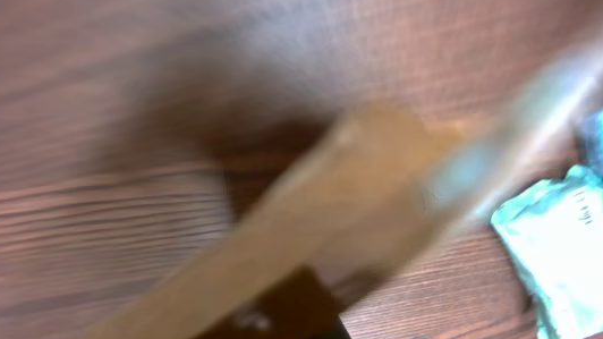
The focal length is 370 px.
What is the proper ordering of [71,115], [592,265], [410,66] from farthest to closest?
[592,265] → [410,66] → [71,115]

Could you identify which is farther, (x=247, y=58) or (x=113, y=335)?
(x=113, y=335)

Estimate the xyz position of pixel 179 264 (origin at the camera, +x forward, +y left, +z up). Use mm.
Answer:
(237, 79, -62)

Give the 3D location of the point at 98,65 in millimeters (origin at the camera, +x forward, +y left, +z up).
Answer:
(200, 112, 57)

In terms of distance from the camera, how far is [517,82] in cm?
24.0

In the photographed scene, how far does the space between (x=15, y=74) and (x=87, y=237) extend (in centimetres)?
10.0

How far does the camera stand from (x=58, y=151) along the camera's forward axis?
20.9 centimetres

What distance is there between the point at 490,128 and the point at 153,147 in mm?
215

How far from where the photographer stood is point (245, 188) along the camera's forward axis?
0.231 metres

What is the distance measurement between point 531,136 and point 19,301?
13.89 inches

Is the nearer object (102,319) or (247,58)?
(247,58)

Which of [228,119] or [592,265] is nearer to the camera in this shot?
[228,119]

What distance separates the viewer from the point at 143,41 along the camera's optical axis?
0.201 metres

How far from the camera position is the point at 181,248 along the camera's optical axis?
235 millimetres

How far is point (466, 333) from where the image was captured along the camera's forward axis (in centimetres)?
28.9

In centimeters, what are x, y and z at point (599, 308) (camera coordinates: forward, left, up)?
(26.7, -21.6, -10.1)

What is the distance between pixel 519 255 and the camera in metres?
0.245

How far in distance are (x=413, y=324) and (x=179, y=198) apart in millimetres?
196

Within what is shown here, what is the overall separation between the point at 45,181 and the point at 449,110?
0.251 metres

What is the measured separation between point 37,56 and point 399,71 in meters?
0.204

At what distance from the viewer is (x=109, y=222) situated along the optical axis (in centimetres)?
22.4

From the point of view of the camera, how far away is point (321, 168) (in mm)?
231

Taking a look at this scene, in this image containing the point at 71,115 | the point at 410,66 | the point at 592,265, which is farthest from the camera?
the point at 592,265
